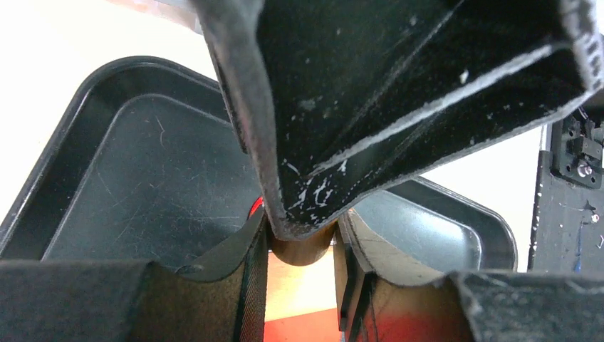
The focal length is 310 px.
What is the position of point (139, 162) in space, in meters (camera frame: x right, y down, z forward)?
(-0.105, -0.006, 0.191)

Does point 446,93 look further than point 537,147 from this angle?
No

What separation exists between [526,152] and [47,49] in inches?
16.24

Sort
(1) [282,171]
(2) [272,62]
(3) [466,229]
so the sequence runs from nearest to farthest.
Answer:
(2) [272,62]
(1) [282,171]
(3) [466,229]

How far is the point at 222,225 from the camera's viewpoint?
0.204 meters

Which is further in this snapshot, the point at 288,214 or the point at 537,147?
the point at 537,147

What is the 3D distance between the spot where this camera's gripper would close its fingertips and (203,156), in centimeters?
9.4

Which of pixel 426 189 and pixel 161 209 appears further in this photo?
pixel 426 189

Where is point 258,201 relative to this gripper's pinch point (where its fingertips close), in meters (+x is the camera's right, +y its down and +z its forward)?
(-0.033, 0.002, 0.064)

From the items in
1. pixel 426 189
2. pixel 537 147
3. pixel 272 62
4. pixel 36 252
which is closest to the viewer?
pixel 272 62

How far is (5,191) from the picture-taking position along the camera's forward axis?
166 millimetres

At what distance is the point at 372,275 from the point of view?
75mm

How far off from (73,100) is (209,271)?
5.99 inches

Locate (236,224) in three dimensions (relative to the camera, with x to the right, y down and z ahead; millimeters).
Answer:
(-48, 36, 207)

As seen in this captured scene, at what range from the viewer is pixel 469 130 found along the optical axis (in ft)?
0.219

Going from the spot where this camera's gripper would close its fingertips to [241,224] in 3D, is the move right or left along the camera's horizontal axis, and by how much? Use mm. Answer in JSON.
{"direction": "left", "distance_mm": 45}

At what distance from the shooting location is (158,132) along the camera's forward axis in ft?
0.647

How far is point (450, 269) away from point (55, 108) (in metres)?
0.311

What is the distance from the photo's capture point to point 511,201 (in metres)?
0.303

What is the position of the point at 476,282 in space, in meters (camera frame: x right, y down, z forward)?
(0.021, 0.014, 0.038)

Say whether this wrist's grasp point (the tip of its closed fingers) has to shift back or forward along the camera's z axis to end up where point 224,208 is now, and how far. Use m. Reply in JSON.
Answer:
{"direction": "forward", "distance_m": 0.056}

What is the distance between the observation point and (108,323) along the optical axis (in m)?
0.030

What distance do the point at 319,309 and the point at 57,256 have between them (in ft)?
0.538

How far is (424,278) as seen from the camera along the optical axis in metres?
0.064

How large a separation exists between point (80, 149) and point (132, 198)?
39 mm

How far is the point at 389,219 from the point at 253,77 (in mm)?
225

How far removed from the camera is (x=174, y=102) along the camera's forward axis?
203mm
